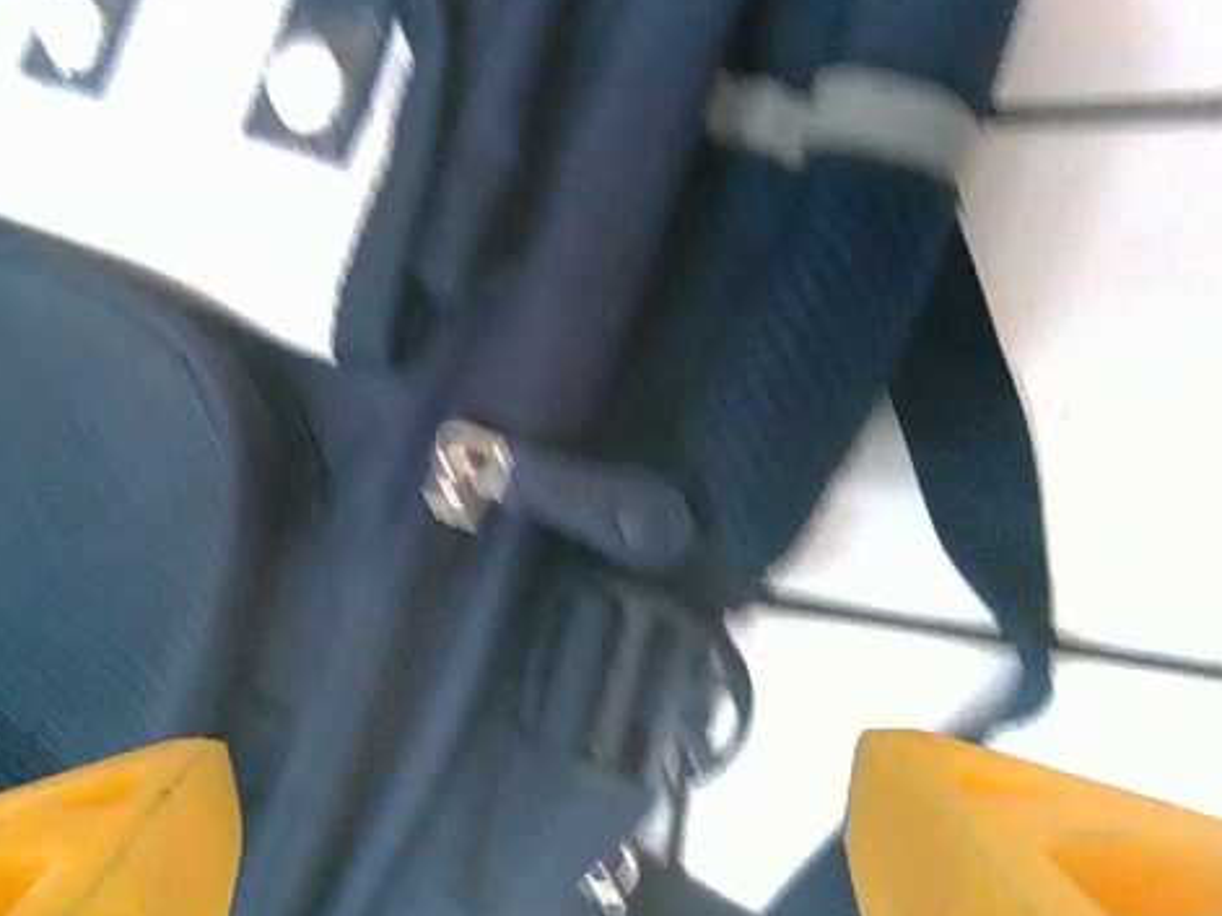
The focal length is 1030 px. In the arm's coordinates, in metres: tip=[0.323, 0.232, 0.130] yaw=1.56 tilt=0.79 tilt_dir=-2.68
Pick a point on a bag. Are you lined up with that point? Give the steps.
Bag: pixel (320, 250)
Where the gripper would land if lowered straight down: (794, 704)
Error right in the picture ~ -0.057 m
Error up in the picture ~ 0.077 m
Picture right, in the arm's axes = (cos(yaw), sin(yaw)) = (cos(1.56), sin(1.56)) = (0.011, 1.000)
Picture up, in the arm's axes = (-sin(yaw), cos(yaw)) = (-1.000, 0.011)
Move = error right * picture right + error up * picture up = -0.057 * (0.011, 1.000) + 0.077 * (-1.000, 0.011) = (-0.078, -0.056) m
Target = tip + move = (0.323, 0.232) + (-0.078, -0.056) = (0.245, 0.176) m
Distance to move = sqrt((-0.078)**2 + (-0.056)**2) = 0.096 m
Lined up (within 0.02 m)? 0.096 >= 0.02, so no
